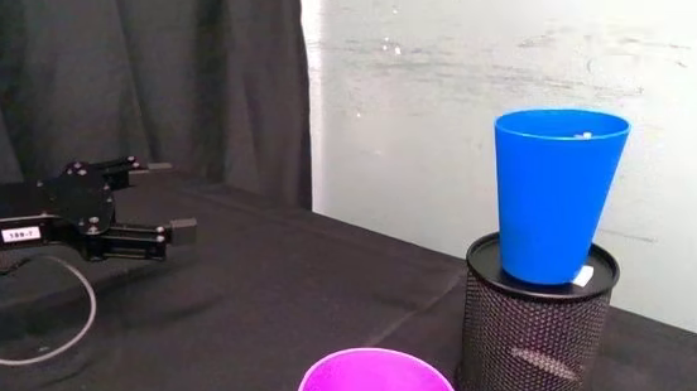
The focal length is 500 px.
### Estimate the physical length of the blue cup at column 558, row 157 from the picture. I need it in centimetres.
Roughly 9.5cm.

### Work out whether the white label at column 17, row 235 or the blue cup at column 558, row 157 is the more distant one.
The white label.

